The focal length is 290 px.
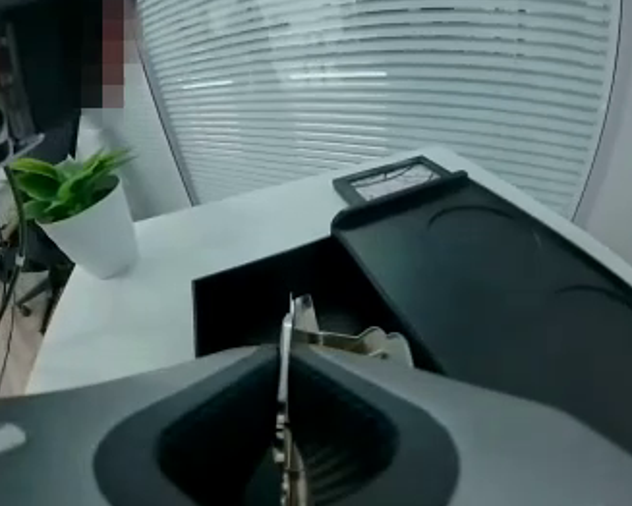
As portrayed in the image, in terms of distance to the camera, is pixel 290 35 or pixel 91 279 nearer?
pixel 91 279

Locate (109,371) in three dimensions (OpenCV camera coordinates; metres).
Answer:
(-0.212, 0.135, 0.264)

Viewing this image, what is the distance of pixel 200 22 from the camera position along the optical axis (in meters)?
0.587

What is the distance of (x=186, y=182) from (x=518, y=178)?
113.6 cm

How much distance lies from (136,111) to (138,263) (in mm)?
922

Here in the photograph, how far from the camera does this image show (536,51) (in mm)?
369

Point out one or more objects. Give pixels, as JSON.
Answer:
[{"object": "black container", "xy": [232, 306]}]

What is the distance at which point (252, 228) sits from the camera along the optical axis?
0.413m

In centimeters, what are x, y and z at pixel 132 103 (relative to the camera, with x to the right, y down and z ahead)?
(-72.4, -57.0, 91.5)

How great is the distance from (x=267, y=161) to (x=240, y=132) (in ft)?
0.405

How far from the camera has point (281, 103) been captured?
68.0 centimetres

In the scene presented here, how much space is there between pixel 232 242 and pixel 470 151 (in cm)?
50.9

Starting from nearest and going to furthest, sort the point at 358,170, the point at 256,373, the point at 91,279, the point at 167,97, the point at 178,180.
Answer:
the point at 256,373
the point at 91,279
the point at 358,170
the point at 167,97
the point at 178,180

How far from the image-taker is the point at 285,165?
0.829 meters

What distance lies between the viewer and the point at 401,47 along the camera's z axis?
0.471 meters

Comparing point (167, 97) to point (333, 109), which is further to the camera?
point (167, 97)

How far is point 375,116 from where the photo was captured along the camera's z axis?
23.67 inches

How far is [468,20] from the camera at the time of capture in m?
0.385
